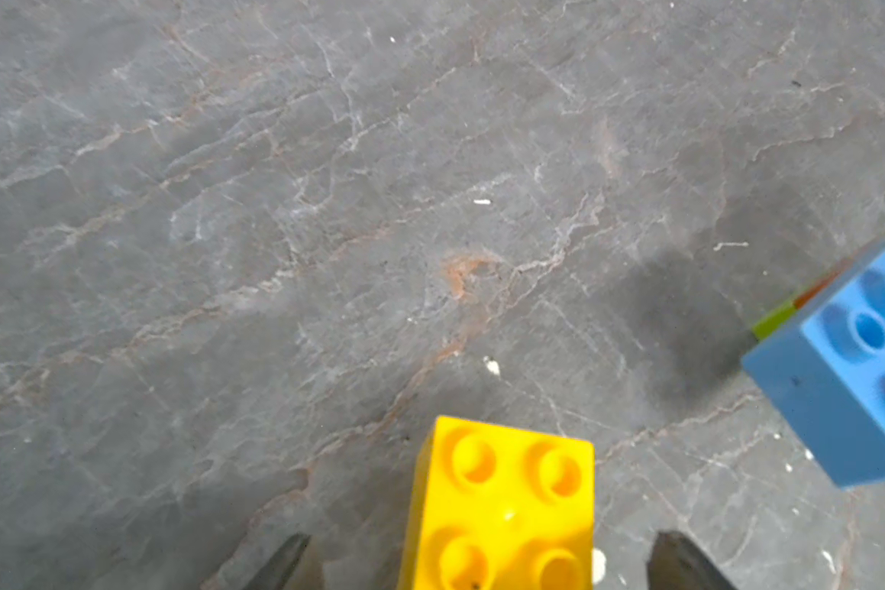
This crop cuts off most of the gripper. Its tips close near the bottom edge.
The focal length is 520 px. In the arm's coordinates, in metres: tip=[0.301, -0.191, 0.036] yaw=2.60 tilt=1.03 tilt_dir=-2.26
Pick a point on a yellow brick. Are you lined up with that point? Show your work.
Yellow brick: pixel (503, 533)
Where the gripper would land if lowered straight down: (485, 577)
Error right in the image ≈ 0.001 m
Error up in the image ≈ 0.005 m
Image right, in the arm's axes = (cos(yaw), sin(yaw)) = (cos(2.60), sin(2.60)) = (-0.857, 0.516)
Image up, in the arm's axes = (-sin(yaw), cos(yaw)) = (-0.516, -0.857)
Move = error right × image right + error up × image up = 0.001 × (-0.857, 0.516) + 0.005 × (-0.516, -0.857) = (-0.003, -0.004) m
Goal = tip + move = (0.301, -0.191) + (-0.003, -0.004) = (0.298, -0.195) m
Distance to move = √((-0.003)² + (-0.004)²) = 0.005 m
Lined up (within 0.02 m)? 0.005 < 0.02, so yes
